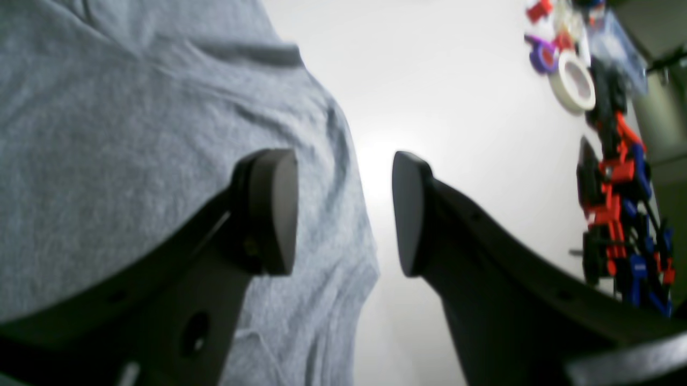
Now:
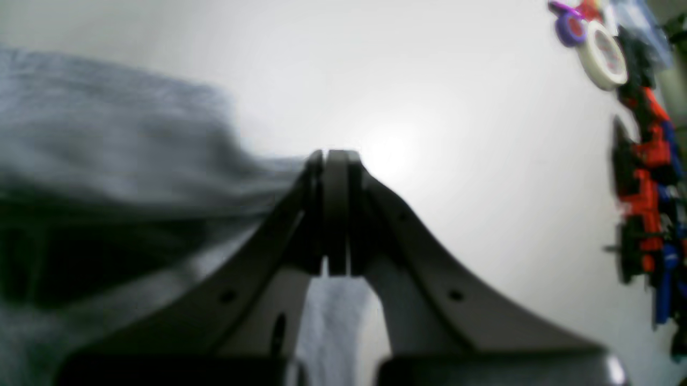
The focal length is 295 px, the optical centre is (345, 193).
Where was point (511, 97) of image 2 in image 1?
[488, 115]
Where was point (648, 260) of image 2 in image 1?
[612, 266]
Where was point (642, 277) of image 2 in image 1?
[609, 282]
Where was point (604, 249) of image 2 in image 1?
[572, 252]
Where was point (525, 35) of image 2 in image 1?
[503, 63]
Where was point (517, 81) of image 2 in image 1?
[494, 102]
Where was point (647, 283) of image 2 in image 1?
[615, 288]
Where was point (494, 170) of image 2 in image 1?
[471, 176]
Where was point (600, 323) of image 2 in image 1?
hidden
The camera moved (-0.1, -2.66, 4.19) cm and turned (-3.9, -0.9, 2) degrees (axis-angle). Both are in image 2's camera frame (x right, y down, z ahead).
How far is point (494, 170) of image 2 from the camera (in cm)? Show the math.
Same point in image 1: (471, 176)
Lens distortion: small
Corrected for the turn = (471, 176) rotated by (3.9, 0.9, -2) degrees = (476, 151)
Disparity in y = 151 - 170 = -19 px
Pixels from centre = 151 - 193 = -42 px
Depth = (focal length * move down - pixels from centre * move ahead) / disparity = (295 * (-2.66) - (-42) * 4.19) / (-19) = (-784.7 - (-175.98)) / (-19) = -608.72 / (-19) = 32.0 cm
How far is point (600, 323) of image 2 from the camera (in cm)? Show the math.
Same point in image 1: hidden, so can't triangulate
Depth ~ 34.7 cm
